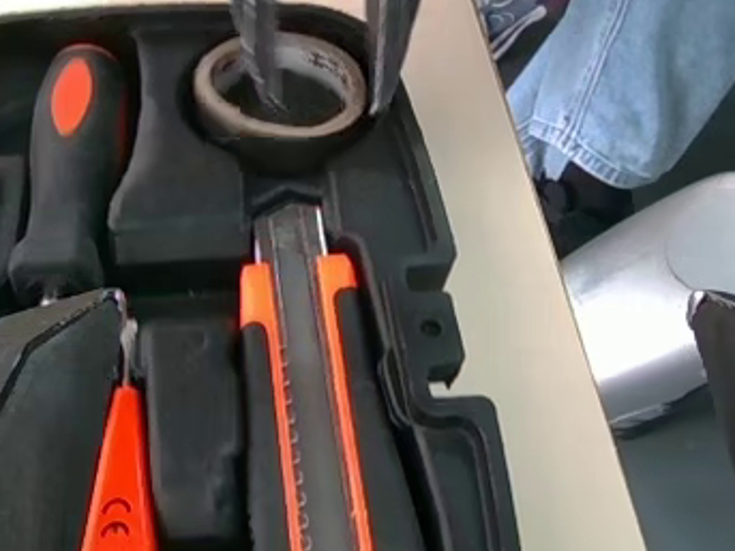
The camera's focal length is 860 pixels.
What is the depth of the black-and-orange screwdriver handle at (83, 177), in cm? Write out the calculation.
True span ≈ 2.2 cm
Endpoints: (31, 169), (116, 182)
Span in the image = √((116 − 31)² + (182 − 169)²) = 86 px
Distance from the camera = focal length × true span / span in the image = 860 × 2.2 / 86 = 22.0 cm
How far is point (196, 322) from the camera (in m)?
0.200
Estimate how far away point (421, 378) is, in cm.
18.5
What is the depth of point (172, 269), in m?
0.219
